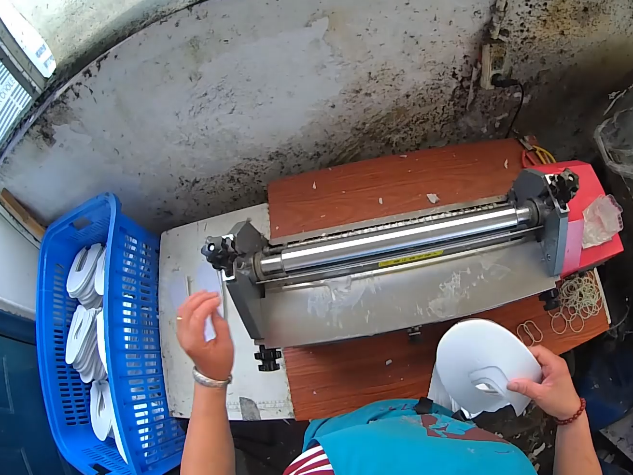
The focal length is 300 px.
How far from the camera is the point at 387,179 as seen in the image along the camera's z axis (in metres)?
0.73

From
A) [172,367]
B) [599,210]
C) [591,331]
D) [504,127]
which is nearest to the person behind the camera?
[599,210]

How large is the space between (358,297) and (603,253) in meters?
0.49

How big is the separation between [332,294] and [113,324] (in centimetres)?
52.3

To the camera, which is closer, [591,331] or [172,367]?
[591,331]

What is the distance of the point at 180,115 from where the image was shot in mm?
639

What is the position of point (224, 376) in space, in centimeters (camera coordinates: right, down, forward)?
(-13.3, 19.1, 36.8)

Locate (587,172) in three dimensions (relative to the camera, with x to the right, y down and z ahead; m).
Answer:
(0.559, -0.138, 0.413)

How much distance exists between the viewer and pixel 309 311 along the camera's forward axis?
463 mm

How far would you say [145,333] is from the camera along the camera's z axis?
693mm

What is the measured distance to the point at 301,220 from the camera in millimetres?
744

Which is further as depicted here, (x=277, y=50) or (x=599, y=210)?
(x=277, y=50)

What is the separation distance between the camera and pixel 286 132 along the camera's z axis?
2.545 feet

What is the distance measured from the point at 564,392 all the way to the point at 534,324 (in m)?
0.33

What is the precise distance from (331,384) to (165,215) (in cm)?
85.2

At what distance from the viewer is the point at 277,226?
2.467 feet

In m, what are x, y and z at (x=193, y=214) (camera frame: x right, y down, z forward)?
(-0.469, -0.087, 1.059)

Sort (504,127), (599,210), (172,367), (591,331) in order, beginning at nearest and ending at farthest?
1. (599,210)
2. (591,331)
3. (172,367)
4. (504,127)

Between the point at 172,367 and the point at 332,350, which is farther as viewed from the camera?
the point at 172,367

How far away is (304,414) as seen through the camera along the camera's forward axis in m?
0.58

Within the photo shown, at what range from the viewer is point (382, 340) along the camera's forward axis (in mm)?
597

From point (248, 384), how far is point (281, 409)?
99 millimetres

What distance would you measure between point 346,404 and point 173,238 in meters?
0.66
